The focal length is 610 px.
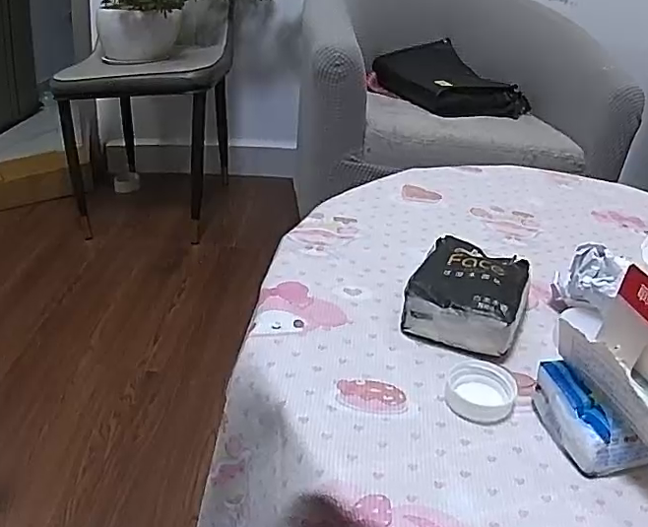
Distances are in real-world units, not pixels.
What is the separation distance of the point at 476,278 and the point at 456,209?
5.78 inches

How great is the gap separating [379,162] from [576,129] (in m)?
0.460

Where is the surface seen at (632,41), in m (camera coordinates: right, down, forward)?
(0.911, -0.708, 1.577)

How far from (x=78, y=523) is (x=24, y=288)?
0.711m

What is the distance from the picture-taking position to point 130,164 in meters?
1.807

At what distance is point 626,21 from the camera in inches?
60.99

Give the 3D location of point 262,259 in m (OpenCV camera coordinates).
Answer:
(-0.144, -0.011, 1.425)

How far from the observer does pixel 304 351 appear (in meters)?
0.275

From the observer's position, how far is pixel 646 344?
23.3 cm

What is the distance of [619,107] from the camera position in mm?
1113

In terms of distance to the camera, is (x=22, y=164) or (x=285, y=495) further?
(x=22, y=164)

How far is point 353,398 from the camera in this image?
24.9 cm

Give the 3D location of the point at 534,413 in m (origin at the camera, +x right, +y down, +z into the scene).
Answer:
(0.092, 0.063, 0.248)

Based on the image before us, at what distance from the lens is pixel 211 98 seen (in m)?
1.731

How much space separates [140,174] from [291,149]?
0.495 meters

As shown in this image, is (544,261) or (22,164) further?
(22,164)

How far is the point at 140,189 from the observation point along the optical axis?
5.845ft

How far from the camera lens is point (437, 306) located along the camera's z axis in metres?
0.278

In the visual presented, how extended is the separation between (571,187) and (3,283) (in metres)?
1.265

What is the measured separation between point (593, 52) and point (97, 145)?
1444 mm

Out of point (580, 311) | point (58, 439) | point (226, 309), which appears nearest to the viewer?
point (580, 311)

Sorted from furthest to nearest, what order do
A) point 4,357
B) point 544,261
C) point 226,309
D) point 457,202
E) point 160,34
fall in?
point 160,34, point 226,309, point 4,357, point 457,202, point 544,261

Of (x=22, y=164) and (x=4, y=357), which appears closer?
(x=4, y=357)
